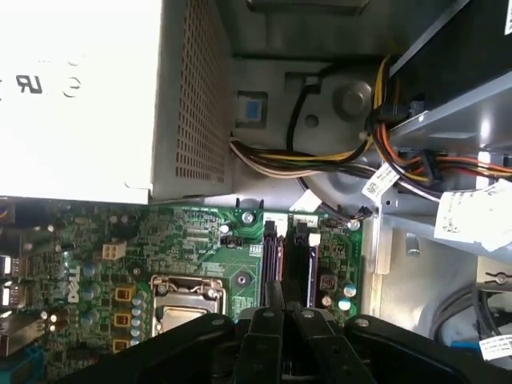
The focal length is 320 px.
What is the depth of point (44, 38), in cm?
7.7
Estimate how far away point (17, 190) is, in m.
0.08
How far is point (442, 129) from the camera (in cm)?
14.3
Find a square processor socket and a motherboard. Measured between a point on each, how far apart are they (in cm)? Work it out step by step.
Square processor socket: pixel (184, 298), depth ≈ 21.8 cm
Motherboard: pixel (106, 278), depth ≈ 22.5 cm
Offset in the image plane ≈ 5.9 cm
Depth offset = 22.5 − 21.8 = 0.7 cm
Total distance = √(offset in the image plane² + depth offset²) = √(5.9² + 0.7²) = 5.9 cm
